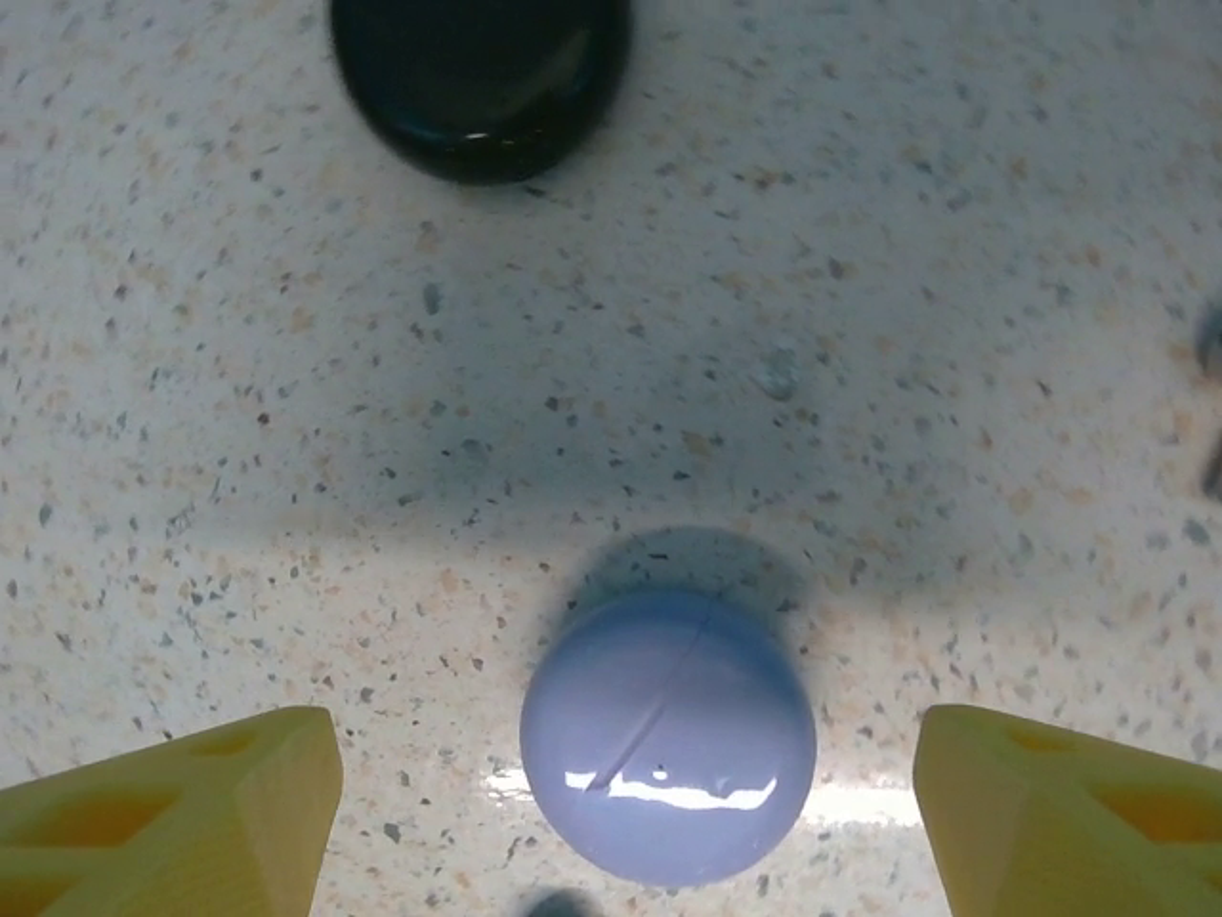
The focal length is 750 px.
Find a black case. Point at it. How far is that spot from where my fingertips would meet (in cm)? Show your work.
Where the fingertips would meet: at (624, 743), depth ≈ 9.3 cm
Black case: at (478, 67), depth ≈ 11.4 cm
Forward = object depth − fingertip depth = 11.4 − 9.3 = 2.1 cm
Right of the fingertips ≈ -2.2 cm
Down from the fingertips ≈ -9.6 cm
Total distance = √(forward² + right² + down²) = √(2.1² + (-2.2)² + (-9.6)²) = 10.1 cm
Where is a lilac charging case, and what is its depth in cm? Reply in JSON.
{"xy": [669, 736], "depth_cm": 11.8}
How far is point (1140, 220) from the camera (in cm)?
11.8
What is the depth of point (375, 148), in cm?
13.5
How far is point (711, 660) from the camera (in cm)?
11.7
